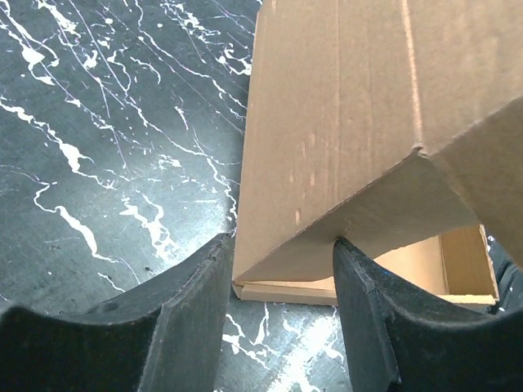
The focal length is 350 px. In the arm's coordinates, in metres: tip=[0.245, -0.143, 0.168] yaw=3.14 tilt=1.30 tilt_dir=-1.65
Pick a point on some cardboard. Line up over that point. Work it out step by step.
Cardboard: pixel (444, 118)
Going straight down, the gripper lands at: (272, 252)
Error right in the image ≈ 0.020 m
Error up in the image ≈ 0.007 m
Image right, in the arm's axes = (cos(yaw), sin(yaw)) = (cos(3.14), sin(3.14)) = (-1.000, 0.002)
Image up, in the arm's axes = (-sin(yaw), cos(yaw)) = (-0.002, -1.000)
Move = error right × image right + error up × image up = 0.020 × (-1.000, 0.002) + 0.007 × (-0.002, -1.000) = (-0.020, -0.007) m
Target = tip + move = (0.245, -0.143) + (-0.020, -0.007) = (0.225, -0.150) m
Length of the move = √((-0.020)² + (-0.007)²) = 0.021 m
Lined up before the move (within 0.02 m)? 0.021 ≥ 0.02, so no
